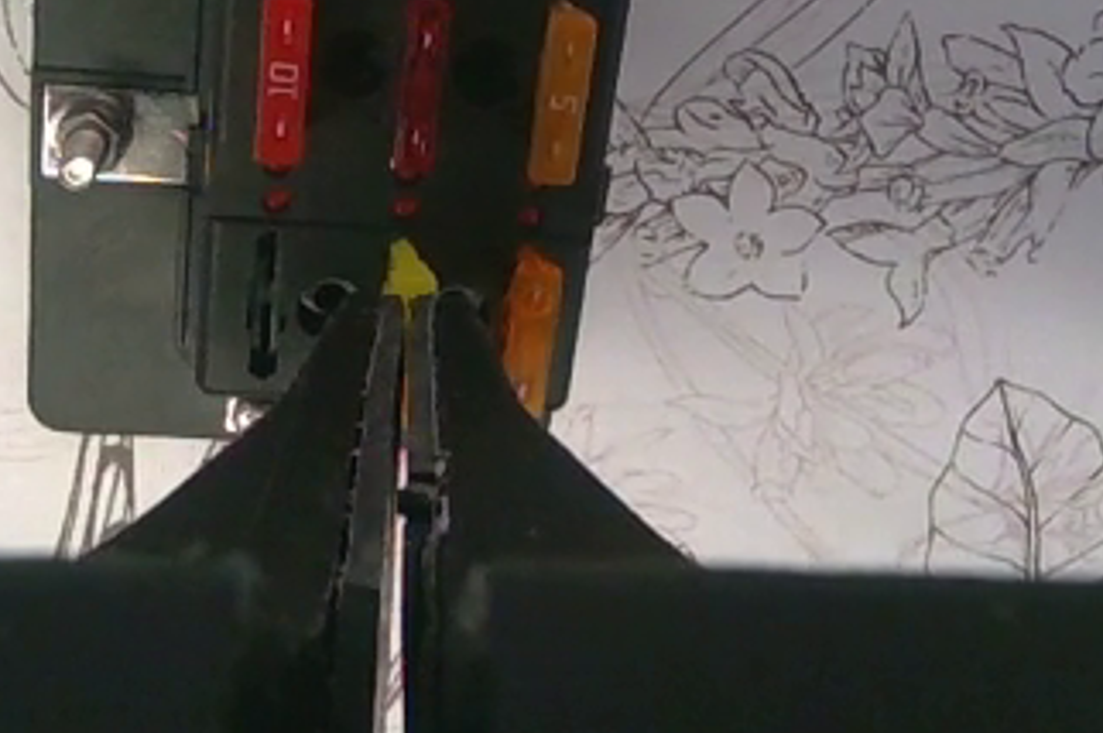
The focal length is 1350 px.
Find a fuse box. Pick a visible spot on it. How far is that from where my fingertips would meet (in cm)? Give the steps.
Where the fingertips would meet: pixel (367, 329), depth ≈ 14.9 cm
Fuse box: pixel (333, 18), depth ≈ 14.9 cm
Forward = object depth - fingertip depth = 14.9 - 14.9 = 0.0 cm
Right of the fingertips ≈ -0.4 cm
Down from the fingertips ≈ -3.4 cm
Straight-line distance = √(forward² + right² + down²) = √(0.0² + (-0.4)² + (-3.4)²) = 3.4 cm
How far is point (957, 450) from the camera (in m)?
0.198
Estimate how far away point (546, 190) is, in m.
0.157
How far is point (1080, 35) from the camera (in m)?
0.179
